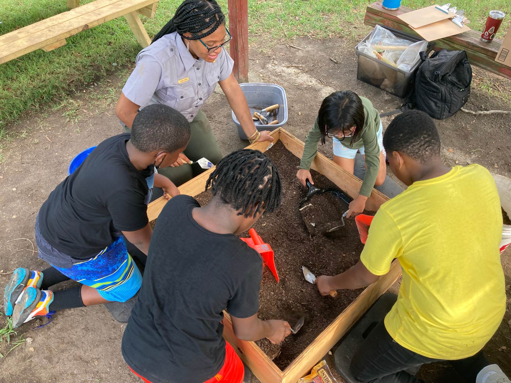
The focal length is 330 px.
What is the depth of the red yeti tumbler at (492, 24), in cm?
344.5
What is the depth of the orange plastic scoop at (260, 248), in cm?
206.2
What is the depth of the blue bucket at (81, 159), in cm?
207.2
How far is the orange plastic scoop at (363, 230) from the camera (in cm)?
203.9
